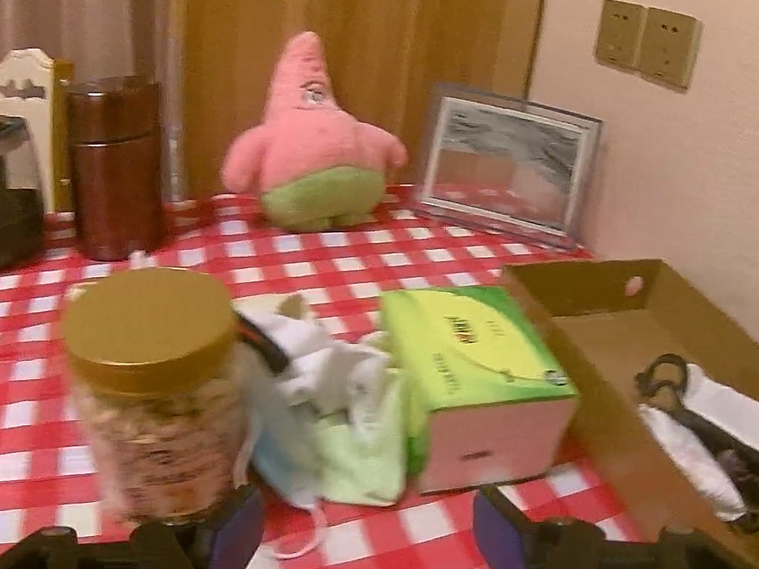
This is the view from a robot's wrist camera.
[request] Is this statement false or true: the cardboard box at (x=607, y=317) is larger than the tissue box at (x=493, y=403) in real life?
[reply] true
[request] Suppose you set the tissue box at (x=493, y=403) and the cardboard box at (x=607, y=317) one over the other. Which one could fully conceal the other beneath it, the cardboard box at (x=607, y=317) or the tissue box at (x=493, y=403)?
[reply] the cardboard box
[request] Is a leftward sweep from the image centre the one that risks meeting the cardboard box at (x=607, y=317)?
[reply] no
